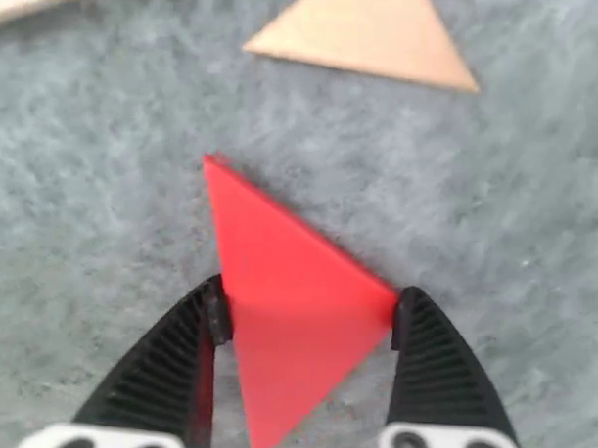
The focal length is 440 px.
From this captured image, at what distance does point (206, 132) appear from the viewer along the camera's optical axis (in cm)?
10.3

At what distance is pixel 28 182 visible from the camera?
108 millimetres

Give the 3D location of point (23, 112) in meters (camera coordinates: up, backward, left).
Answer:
(0.025, -0.101, 0.062)

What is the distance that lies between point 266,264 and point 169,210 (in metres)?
0.028

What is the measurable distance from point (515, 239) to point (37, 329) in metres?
0.134

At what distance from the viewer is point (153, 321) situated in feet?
0.416

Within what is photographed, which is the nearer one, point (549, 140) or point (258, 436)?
point (549, 140)

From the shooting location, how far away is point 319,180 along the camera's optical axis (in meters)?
0.109

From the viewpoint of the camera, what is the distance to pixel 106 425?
0.077 metres

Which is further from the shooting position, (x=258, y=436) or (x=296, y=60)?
(x=258, y=436)

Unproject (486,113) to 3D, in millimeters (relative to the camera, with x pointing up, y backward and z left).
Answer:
(25, -101, -43)

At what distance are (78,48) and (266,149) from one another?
1.77 inches

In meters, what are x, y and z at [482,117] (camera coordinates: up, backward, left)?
(0.025, -0.102, -0.042)

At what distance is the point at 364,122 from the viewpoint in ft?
0.336

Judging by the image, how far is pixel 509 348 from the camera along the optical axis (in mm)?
133

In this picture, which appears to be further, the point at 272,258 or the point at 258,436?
the point at 258,436

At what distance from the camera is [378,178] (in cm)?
10.9

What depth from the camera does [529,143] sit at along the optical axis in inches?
4.11

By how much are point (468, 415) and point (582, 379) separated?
0.083m
